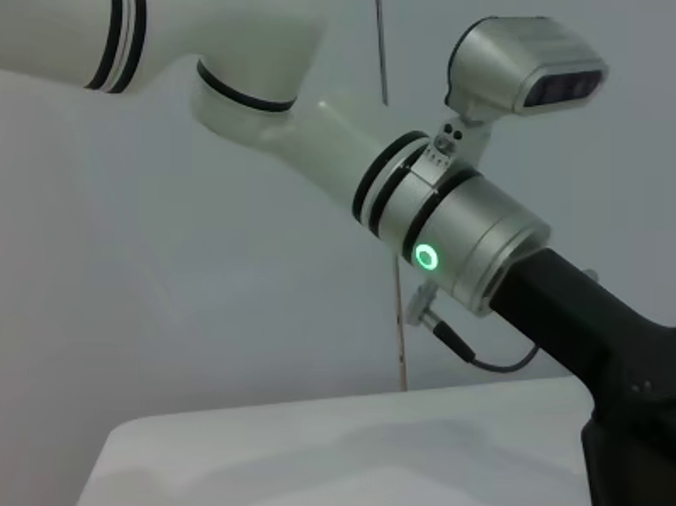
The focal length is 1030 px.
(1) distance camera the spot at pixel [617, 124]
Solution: Approx. 74.9 centimeters.
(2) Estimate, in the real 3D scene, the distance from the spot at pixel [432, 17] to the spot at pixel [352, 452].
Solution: Approx. 30.6 centimeters.
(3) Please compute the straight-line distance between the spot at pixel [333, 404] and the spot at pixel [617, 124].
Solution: Approx. 29.5 centimeters.
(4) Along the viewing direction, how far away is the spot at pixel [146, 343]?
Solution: Approx. 77.8 centimeters.
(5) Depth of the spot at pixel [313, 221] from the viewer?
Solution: Approx. 75.9 centimeters.
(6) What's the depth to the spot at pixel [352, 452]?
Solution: Approx. 67.8 centimeters.
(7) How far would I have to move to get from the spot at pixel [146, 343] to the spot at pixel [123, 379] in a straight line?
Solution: Approx. 3.3 centimeters.
